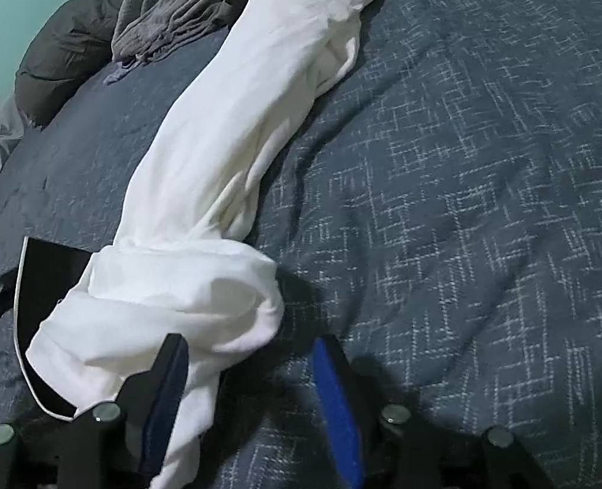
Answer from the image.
Checking: how far is pixel (355, 405) from pixel (309, 472) in inches? A rough figure will do. Reply in plain English.
The distance is about 2 inches.
please estimate depth for pixel (443, 43)
Answer in inches. A rough figure will do. Reply in plain English.
7 inches from the camera.
Where along the depth axis is pixel (355, 405), counting from the camera in inches? A rough figure will do. Reply in plain English.
3 inches, roughly.
Quick check: how far is pixel (363, 369) from pixel (443, 43) in inches? A rough figure will do. Reply in plain English.
Roughly 8 inches in a straight line.
What's the depth to pixel (303, 415) in inches? A rough figure will do. Reply in plain English.
Depth: 5 inches.
Let me know the depth of pixel (309, 472). Answer in inches. A rough figure will do. Reply in plain English.
Close to 4 inches.
